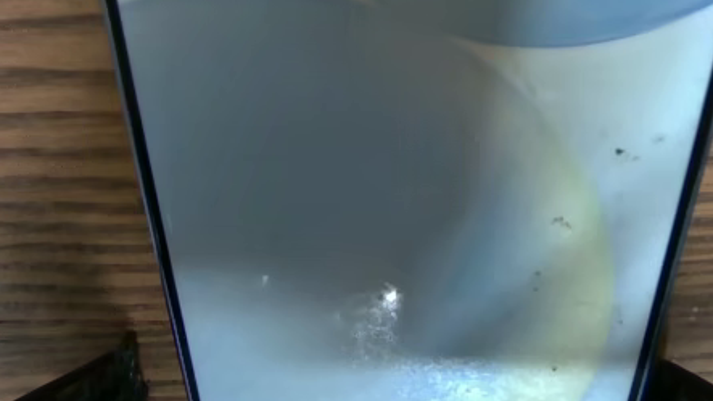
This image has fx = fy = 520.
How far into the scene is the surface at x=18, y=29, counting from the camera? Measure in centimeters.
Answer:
7.8 centimeters
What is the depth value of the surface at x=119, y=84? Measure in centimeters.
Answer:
7.9 centimeters
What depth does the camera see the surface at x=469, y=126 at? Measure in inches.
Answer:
2.8 inches
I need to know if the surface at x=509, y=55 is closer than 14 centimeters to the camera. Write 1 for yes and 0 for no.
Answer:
1
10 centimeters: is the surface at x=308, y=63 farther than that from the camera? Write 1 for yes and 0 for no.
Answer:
0
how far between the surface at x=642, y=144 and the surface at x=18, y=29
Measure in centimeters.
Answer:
9.1 centimeters
